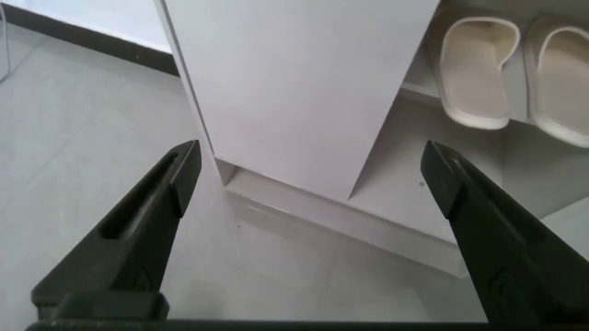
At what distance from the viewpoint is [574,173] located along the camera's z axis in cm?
38.0

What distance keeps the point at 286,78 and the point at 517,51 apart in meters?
0.328

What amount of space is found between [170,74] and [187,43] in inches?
22.41

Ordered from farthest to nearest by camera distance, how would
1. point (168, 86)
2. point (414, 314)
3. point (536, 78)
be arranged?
point (168, 86)
point (414, 314)
point (536, 78)

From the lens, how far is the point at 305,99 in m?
0.371

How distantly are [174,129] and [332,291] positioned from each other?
22.05 inches

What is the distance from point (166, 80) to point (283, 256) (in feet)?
2.001

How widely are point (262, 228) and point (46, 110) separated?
693mm

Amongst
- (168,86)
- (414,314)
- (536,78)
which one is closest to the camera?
(536,78)

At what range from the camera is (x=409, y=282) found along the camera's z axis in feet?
2.050

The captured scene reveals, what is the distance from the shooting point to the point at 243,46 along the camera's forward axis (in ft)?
1.102

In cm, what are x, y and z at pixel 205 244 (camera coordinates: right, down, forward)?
(-19.1, 17.5, 65.2)

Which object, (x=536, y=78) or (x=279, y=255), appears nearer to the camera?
(x=536, y=78)

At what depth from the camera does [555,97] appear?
35.3 cm

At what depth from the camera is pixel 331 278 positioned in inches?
24.63

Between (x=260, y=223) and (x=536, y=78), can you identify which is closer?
(x=536, y=78)

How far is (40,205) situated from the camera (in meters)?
0.683

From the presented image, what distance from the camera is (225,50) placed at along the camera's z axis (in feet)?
1.142

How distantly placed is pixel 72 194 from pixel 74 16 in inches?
20.62

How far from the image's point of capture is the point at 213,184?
0.718 metres

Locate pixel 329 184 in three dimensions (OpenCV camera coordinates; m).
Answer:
(0.062, 0.034, 0.512)

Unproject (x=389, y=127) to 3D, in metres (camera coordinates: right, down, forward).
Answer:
(0.200, -0.077, 0.617)

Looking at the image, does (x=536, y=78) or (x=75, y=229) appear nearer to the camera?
(x=536, y=78)
